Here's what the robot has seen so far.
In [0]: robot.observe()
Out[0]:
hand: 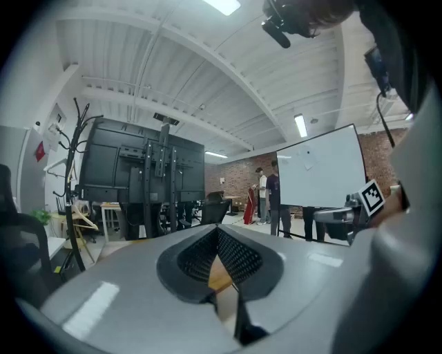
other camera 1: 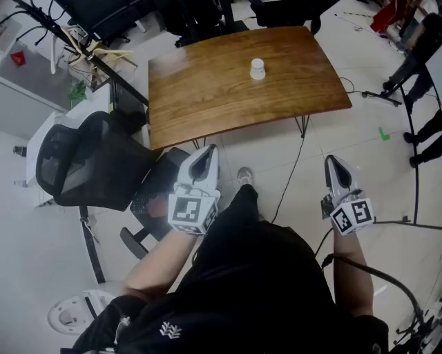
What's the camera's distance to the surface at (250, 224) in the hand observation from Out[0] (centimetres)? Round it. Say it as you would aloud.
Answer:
two hundred sixty-seven centimetres
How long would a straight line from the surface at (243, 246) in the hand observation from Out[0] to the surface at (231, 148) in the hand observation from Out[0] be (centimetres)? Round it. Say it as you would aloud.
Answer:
four hundred thirty-one centimetres
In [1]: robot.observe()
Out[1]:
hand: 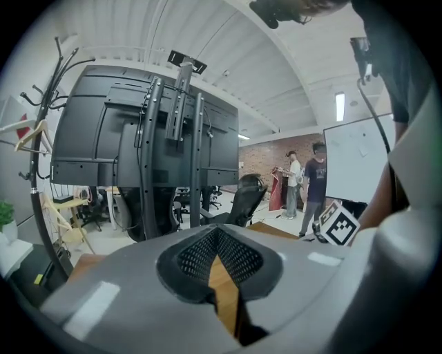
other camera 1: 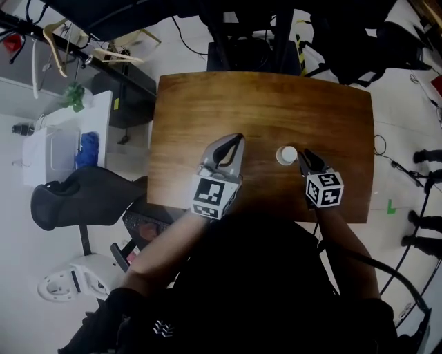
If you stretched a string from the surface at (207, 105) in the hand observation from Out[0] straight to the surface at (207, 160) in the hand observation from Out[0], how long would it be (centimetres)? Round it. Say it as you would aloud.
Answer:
two hundred eighty-four centimetres
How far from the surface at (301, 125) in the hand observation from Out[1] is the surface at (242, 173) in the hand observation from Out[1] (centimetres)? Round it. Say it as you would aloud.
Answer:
two hundred eighty-seven centimetres
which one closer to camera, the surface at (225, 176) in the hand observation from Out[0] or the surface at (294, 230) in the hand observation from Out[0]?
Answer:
the surface at (294, 230) in the hand observation from Out[0]
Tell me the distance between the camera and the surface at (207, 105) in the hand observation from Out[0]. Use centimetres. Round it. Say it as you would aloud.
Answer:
one hundred ninety-six centimetres
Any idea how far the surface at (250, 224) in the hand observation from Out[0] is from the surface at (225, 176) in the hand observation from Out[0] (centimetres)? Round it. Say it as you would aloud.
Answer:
two hundred forty-six centimetres
